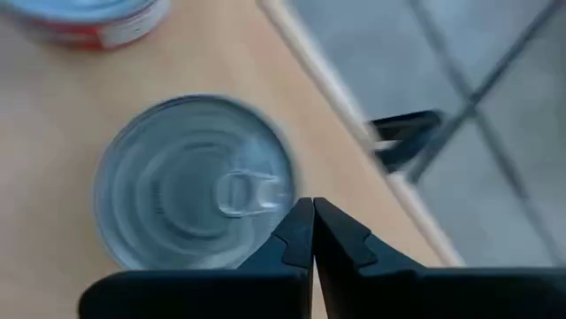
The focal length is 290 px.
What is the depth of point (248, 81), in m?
0.167
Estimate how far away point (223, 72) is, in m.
0.162
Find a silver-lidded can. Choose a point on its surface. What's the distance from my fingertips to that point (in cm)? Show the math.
Where the fingertips would meet: pixel (315, 209), depth: about 10.9 cm
Silver-lidded can: pixel (195, 186), depth: about 13.5 cm
Forward = object depth - fingertip depth = 13.5 - 10.9 = 2.6 cm
Right of the fingertips: about -5.4 cm
Down from the fingertips: about -0.6 cm
Total distance = sqrt(forward^2 + right^2 + down^2) = sqrt(2.6^2 + (-5.4)^2 + (-0.6)^2) = 6.0 cm
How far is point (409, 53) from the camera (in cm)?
101.9
